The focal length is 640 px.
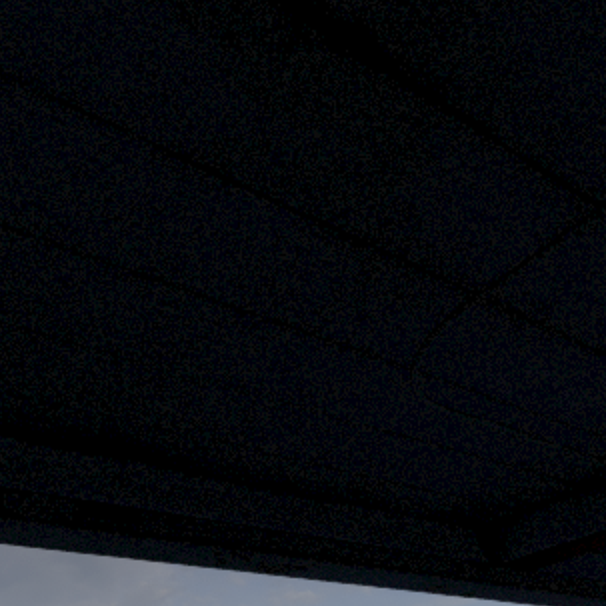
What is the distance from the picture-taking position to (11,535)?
6.11 ft

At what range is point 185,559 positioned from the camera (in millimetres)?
2258

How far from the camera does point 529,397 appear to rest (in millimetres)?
2247

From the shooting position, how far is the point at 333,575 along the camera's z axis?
2654 mm

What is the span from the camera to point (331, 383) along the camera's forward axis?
78.5 inches

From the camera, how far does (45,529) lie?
1.86m

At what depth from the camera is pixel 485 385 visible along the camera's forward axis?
2.14 meters
